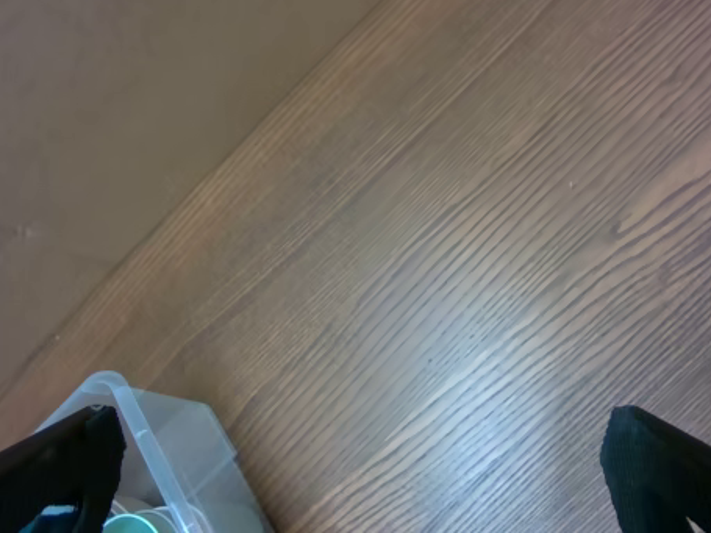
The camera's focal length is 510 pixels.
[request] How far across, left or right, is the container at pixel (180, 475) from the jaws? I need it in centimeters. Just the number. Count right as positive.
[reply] -13.4
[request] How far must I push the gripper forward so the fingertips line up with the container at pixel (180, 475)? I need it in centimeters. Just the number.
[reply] 20.5
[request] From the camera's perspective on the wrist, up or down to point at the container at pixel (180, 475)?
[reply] down
